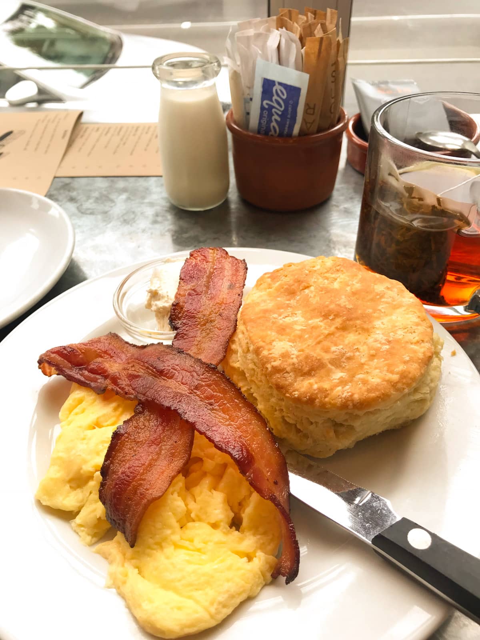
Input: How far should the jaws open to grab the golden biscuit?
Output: around 8.8 centimeters
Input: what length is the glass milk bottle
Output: around 10.0 centimeters
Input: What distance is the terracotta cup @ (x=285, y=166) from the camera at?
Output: around 42.9 centimeters
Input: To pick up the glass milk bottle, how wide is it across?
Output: around 4.2 centimeters
